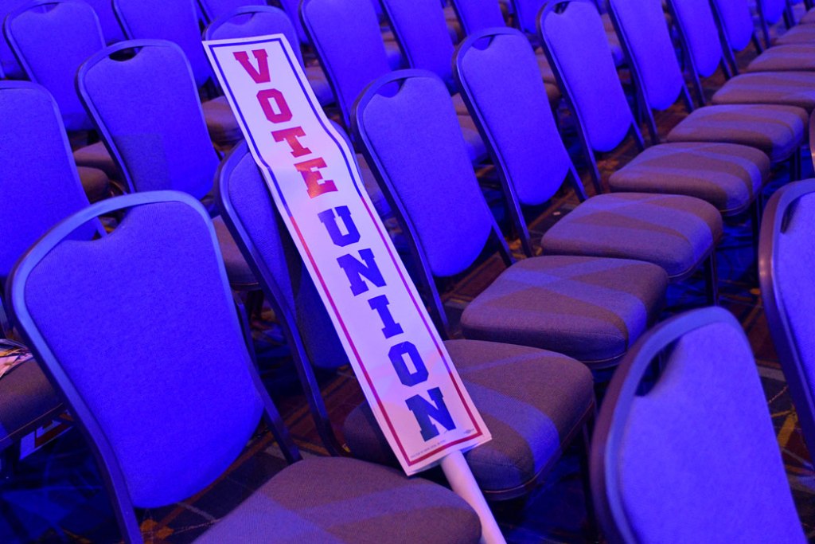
Along the viewing direction, how far away is the blue chair cushion seen at (504, 411) in feet?
7.2 ft
how far away is the empty chair seen at (479, 366) from the camera in this shot
In feet, please.
7.7 ft
Please tell me the depth of the chair leg seen at (711, 280) as seen from the camera. In feet, please.
9.6 ft
how about the chair backrest seen at (143, 341), is it farther than 10 ft from the camera
Return a boolean.
false
how far away is the white sign board seen at (347, 252) from the camera in this shot
In feet, please.
7.5 ft
